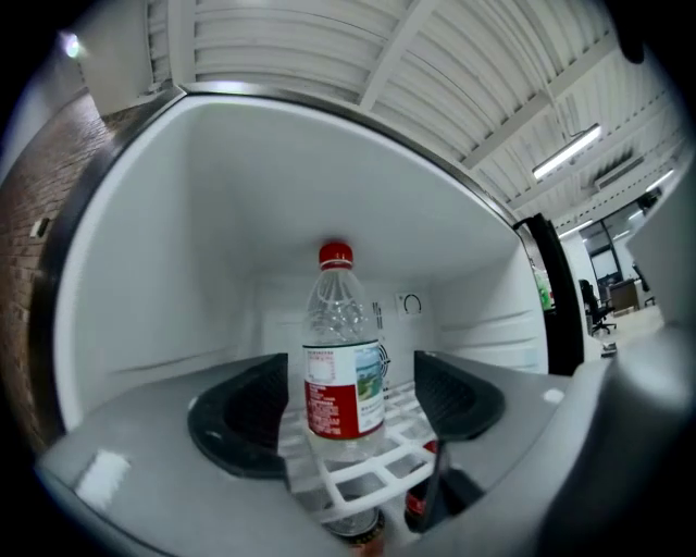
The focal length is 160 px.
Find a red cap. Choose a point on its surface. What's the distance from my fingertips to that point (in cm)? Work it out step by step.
Where the fingertips would meet: at (363, 349), depth ≈ 11.0 cm
Red cap: at (337, 252), depth ≈ 13.4 cm
Ahead = object depth − fingertip depth = 13.4 − 11.0 = 2.4 cm
Right of the fingertips ≈ -2.0 cm
Down from the fingertips ≈ -7.1 cm
Straight-line distance = √(ahead² + right² + down²) = √(2.4² + (-2.0)² + (-7.1)²) = 7.8 cm
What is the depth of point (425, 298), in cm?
32.0
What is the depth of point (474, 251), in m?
0.176
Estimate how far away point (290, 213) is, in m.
0.095
